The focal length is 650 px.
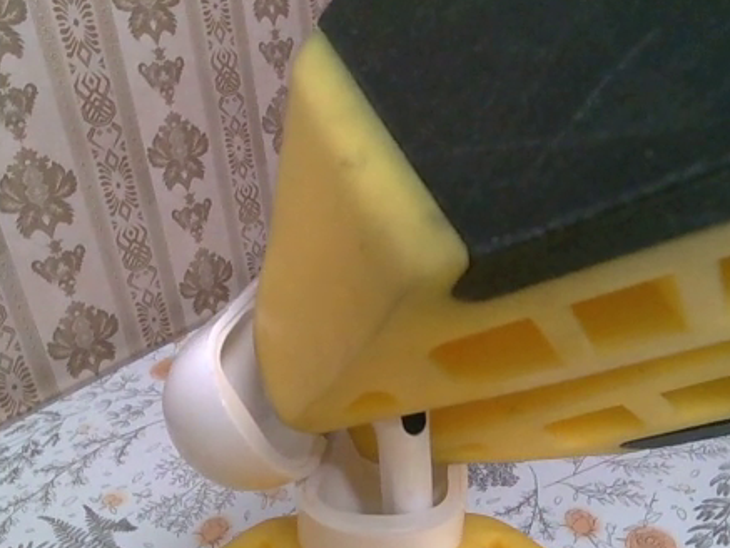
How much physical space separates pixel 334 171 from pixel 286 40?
0.698 metres

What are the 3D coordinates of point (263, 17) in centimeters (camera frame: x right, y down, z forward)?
(-10.3, -25.9, 67.7)

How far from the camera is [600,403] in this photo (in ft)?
0.205

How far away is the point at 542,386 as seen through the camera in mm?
63

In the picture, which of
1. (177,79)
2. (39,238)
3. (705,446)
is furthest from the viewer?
(177,79)

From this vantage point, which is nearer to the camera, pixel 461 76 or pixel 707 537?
pixel 461 76

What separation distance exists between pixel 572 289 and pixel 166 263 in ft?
2.080

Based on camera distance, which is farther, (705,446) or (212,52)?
(212,52)

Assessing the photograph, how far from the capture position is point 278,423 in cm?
7.4

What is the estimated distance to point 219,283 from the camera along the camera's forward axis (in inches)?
27.51

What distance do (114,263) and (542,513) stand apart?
43.1 centimetres

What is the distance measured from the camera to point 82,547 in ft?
1.260

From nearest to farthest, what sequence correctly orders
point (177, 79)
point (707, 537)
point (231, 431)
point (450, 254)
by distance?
point (450, 254) < point (231, 431) < point (707, 537) < point (177, 79)

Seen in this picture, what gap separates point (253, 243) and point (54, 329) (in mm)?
233

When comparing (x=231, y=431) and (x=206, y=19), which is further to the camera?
(x=206, y=19)

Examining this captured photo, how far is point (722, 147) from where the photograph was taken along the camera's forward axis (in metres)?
0.036

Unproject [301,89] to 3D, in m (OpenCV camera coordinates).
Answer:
(-0.006, -0.017, 0.061)

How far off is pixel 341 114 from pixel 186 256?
629 mm

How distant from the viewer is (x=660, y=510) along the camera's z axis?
0.375 metres

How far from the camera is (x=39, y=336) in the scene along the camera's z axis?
21.90 inches

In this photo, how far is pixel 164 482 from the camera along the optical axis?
43.3 centimetres

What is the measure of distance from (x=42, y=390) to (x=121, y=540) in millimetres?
233

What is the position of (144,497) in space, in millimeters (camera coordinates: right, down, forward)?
(-146, 148, 421)
